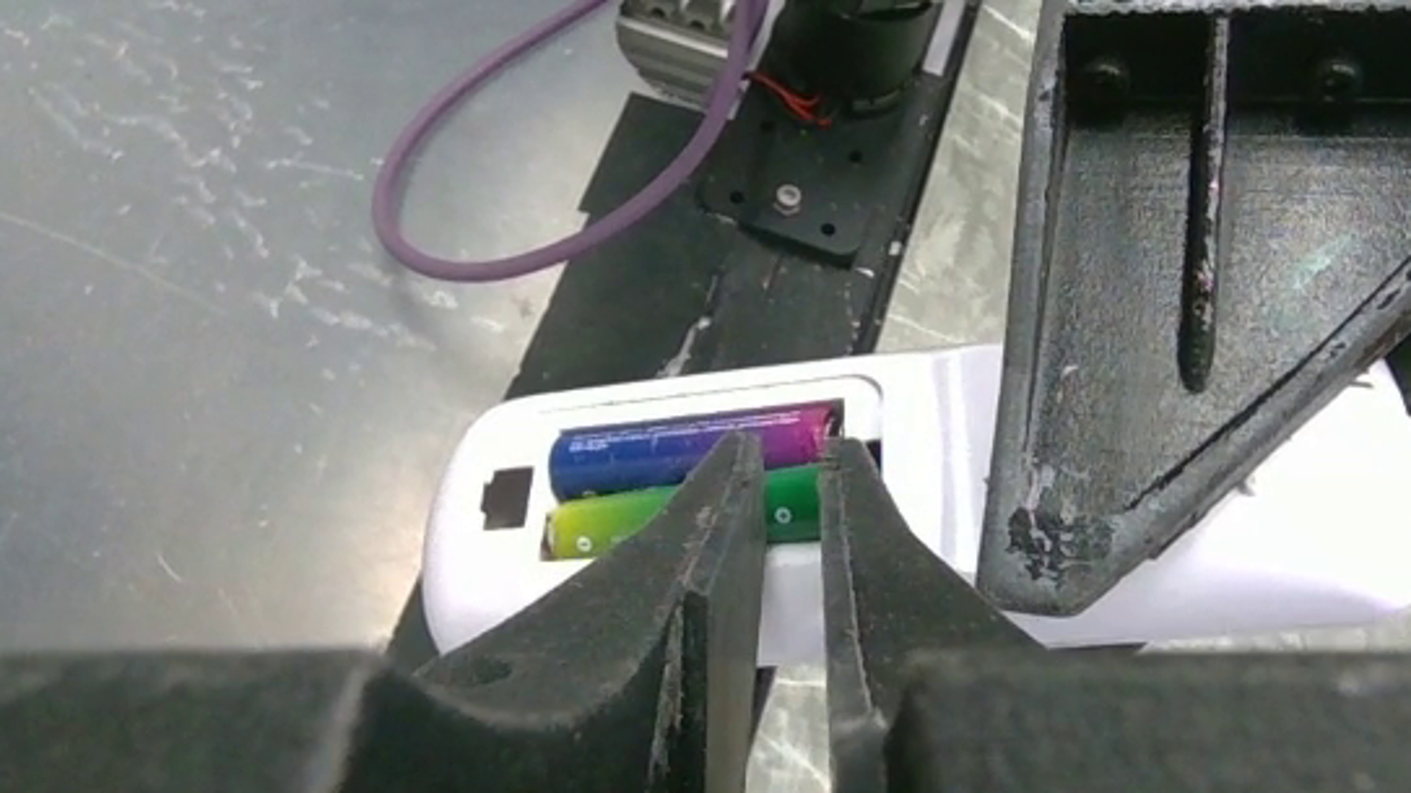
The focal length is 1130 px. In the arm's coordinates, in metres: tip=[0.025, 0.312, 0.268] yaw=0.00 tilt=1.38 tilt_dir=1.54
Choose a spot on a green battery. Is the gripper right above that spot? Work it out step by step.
Green battery: pixel (791, 521)
Where the gripper would land: (681, 752)
Error right in the image: about 0.001 m
Error up in the image: about -0.007 m, after correcting for the viewing angle (in raw pixels, the point is above the landing spot)
Image right, in the arm's axes = (cos(yaw), sin(yaw)) = (cos(0.00), sin(0.00)) = (1.000, 0.000)
Image up, in the arm's axes = (-sin(yaw), cos(yaw)) = (0.000, 1.000)
Move = error right * image right + error up * image up = 0.001 * (1.000, 0.000) + (-0.007) * (0.000, 1.000) = (0.001, -0.007) m
New position = tip + move = (0.025, 0.312) + (0.001, -0.007) = (0.026, 0.305) m
Distance to move = sqrt(0.001^2 + (-0.007)^2) = 0.007 m
Lined up (within 0.02 m)? 0.007 < 0.02, so yes
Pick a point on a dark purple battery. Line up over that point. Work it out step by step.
Dark purple battery: pixel (630, 456)
Where the gripper would land: (681, 752)
Error right in the image: about -0.021 m
Error up in the image: about 0.005 m
Image right, in the arm's axes = (cos(yaw), sin(yaw)) = (cos(0.00), sin(0.00)) = (1.000, 0.000)
Image up, in the arm's axes = (-sin(yaw), cos(yaw)) = (0.000, 1.000)
Move = error right * image right + error up * image up = -0.021 * (1.000, 0.000) + 0.005 * (0.000, 1.000) = (-0.021, 0.005) m
New position = tip + move = (0.025, 0.312) + (-0.021, 0.005) = (0.004, 0.317) m
Distance to move = sqrt((-0.021)^2 + 0.005^2) = 0.022 m
Lined up to begin with (within 0.02 m)? 0.022 >= 0.02, so no
